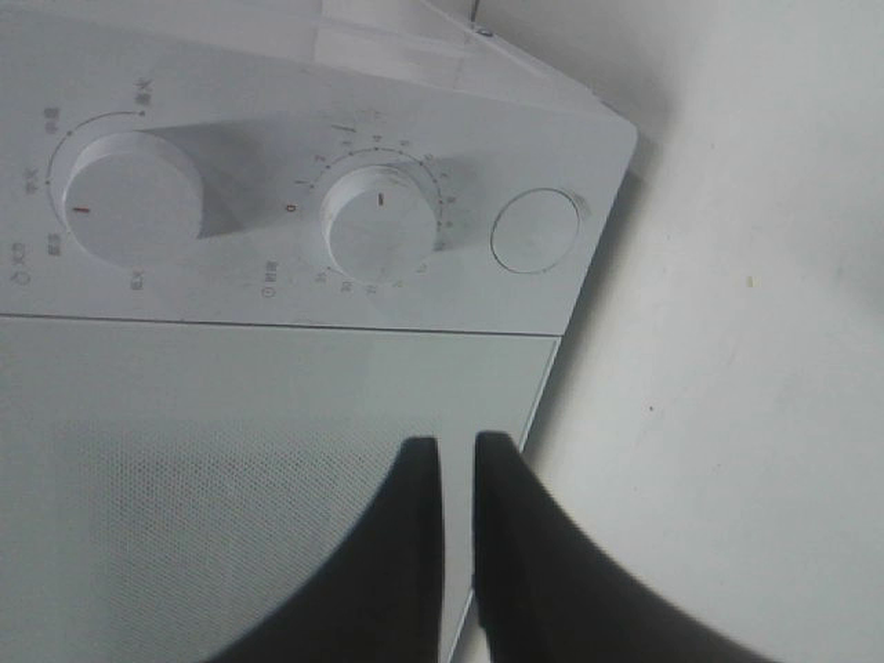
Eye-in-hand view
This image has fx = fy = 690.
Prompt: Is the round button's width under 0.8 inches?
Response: no

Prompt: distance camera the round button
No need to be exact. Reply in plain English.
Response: I'd estimate 10 inches.

